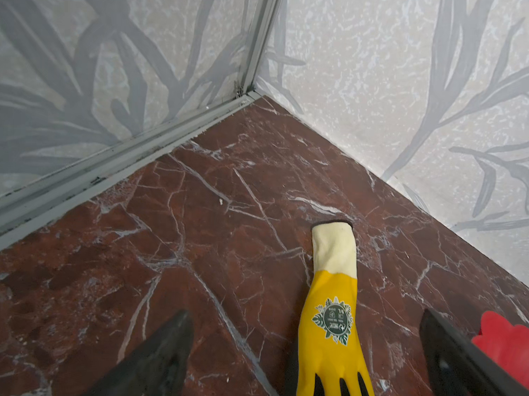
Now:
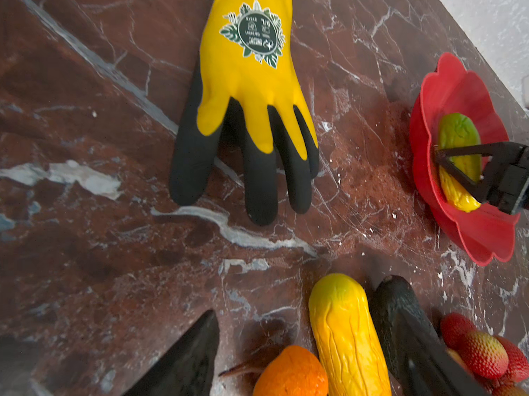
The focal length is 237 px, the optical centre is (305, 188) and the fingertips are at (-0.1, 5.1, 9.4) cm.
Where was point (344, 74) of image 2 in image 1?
[396, 328]
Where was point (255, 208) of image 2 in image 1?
out of view
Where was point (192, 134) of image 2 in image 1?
out of view
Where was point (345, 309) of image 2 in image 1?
out of view
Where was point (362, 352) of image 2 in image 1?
out of view
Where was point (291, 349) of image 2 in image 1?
out of view
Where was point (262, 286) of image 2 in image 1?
out of view
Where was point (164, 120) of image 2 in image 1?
[265, 384]
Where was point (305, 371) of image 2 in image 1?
out of view
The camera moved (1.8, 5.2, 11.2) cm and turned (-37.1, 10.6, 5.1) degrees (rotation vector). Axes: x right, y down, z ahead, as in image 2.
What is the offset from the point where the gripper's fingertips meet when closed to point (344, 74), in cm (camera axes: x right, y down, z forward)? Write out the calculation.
Match in image 1: (396, 328)
Lens distortion: small, but non-square pixels can throw off triangulation
Depth by eye ≈ 26.3 cm
Right of the camera ≈ 4.3 cm
Down from the camera ≈ -11.8 cm
From the fingertips = (right, down, depth) - fingertips = (4.3, -11.8, 26.3) - (-0.1, 5.1, 9.4) = (4.4, -16.9, 16.9) cm
Between the fingers? no
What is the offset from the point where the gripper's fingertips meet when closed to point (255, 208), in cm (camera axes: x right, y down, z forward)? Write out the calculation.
Match in image 1: out of view, so can't triangulate
Depth by eye ≈ 12.5 cm
Right of the camera = (x - centre x) * depth / focal length = (255 - 305) * 12.5 / 237 = -2.6 cm
Down from the camera = (y - centre y) * depth / focal length = (208 - 188) * 12.5 / 237 = 1.1 cm
From the fingertips = (right, down, depth) - fingertips = (-2.6, 1.1, 12.5) - (-0.1, 5.1, 9.4) = (-2.5, -4.0, 3.1) cm
Between the fingers? no
